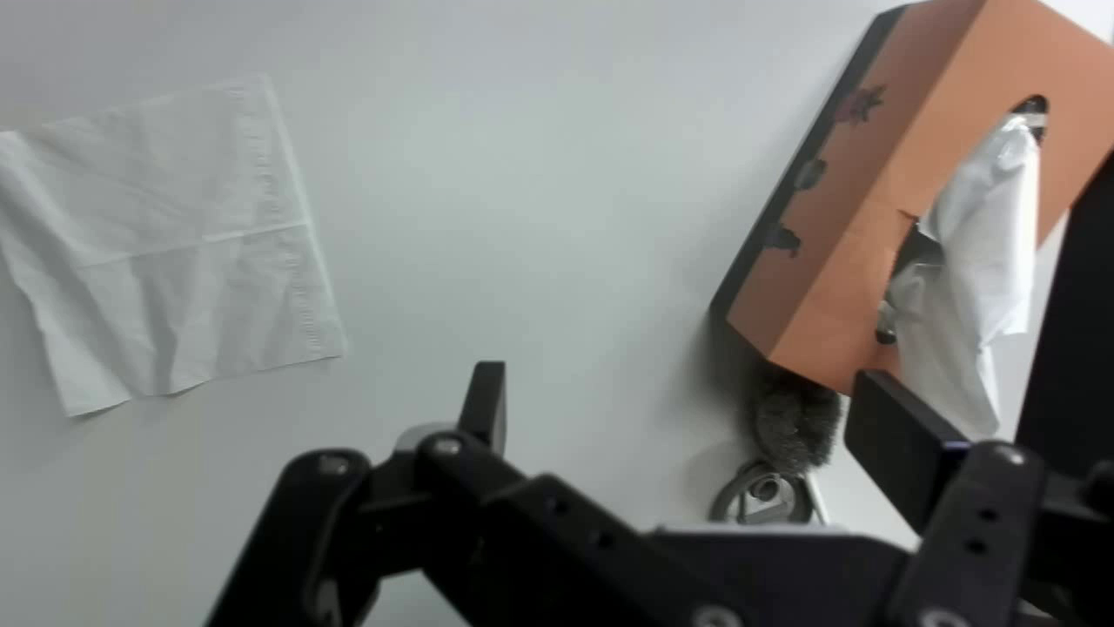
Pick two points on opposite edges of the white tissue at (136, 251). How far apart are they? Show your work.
Physical size: about 21.5 cm
Opposite edges: (15, 279), (305, 213)
Apparent size = sqrt((305 - 15)^2 + (279 - 213)^2) = 297 px
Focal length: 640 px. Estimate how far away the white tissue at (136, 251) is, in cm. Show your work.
Depth = focal length * physical size / apparent size = 640 * 21.5 / 297 = 46.3 cm
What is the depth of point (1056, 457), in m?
0.59
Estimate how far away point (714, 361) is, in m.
0.52
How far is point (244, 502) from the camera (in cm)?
53.3
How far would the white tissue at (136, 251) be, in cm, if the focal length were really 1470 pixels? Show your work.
Depth = focal length * physical size / apparent size = 1470 * 21.5 / 297 = 106.4 cm
